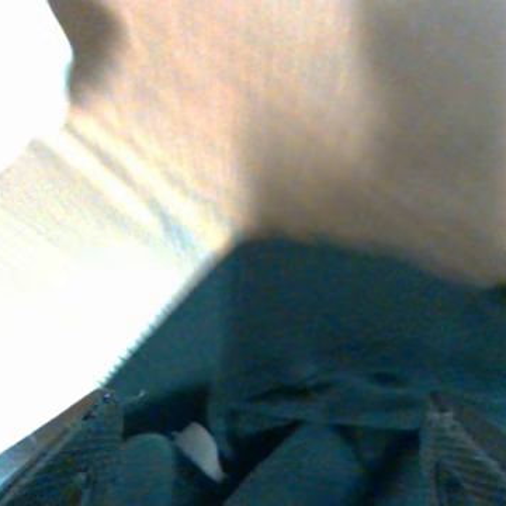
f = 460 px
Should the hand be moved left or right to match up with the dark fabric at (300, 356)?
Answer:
right
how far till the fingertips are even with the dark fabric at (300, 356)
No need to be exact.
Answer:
8 centimeters
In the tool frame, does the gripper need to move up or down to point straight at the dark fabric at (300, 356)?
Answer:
down
